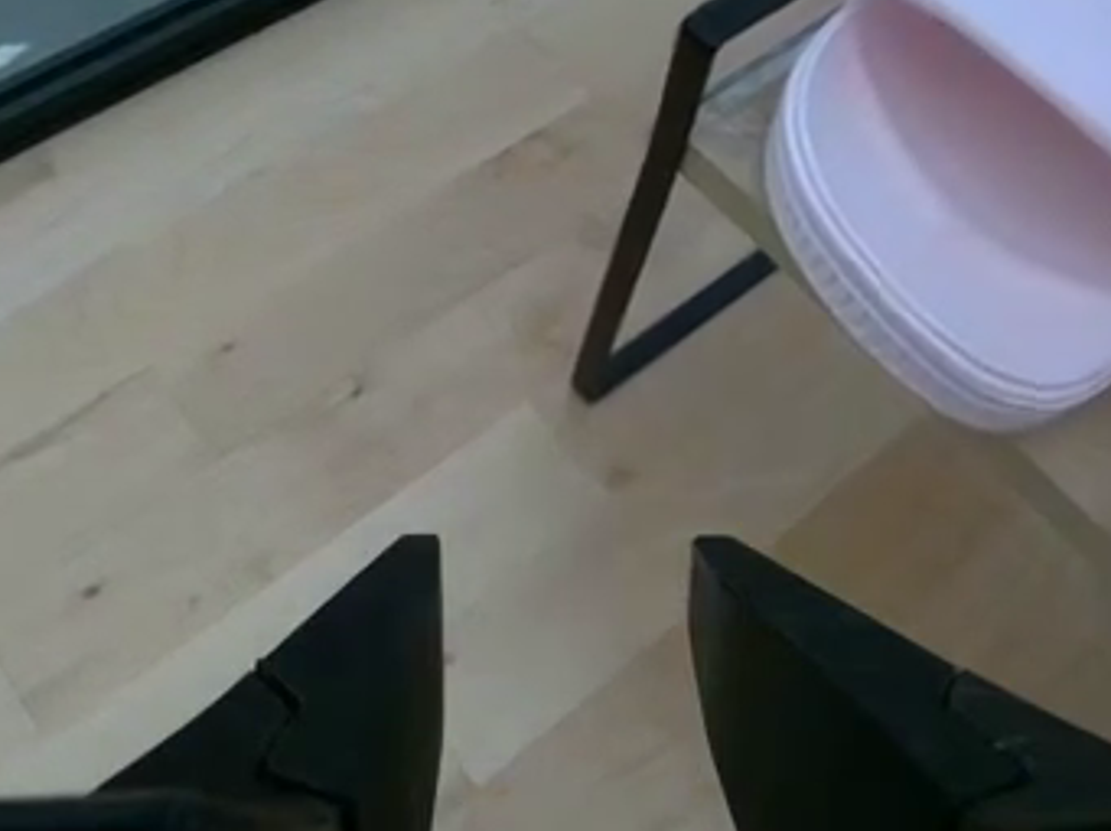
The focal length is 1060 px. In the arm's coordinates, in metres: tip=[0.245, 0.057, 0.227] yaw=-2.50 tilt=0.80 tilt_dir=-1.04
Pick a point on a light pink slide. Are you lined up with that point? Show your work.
Light pink slide: at (1096, 70)
Where the gripper would land if lowered vertically: (417, 787)
Offset right in the image ≈ 0.119 m
Offset up in the image ≈ 0.116 m
Image right, in the arm's axes = (cos(yaw), sin(yaw)) = (cos(-2.50), sin(-2.50)) = (-0.801, -0.598)
Image up, in the arm's axes = (-sin(yaw), cos(yaw)) = (0.598, -0.801)
Move = offset right · image right + offset up · image up = 0.119 · (-0.801, -0.598) + 0.116 · (0.598, -0.801) = (-0.026, -0.164) m
New position = tip + move = (0.245, 0.057) + (-0.026, -0.164) = (0.219, -0.107) m
Length of the move = √((-0.026)² + (-0.164)²) = 0.166 m
Lined up (within 0.02 m)? 0.166 ≥ 0.02, so no
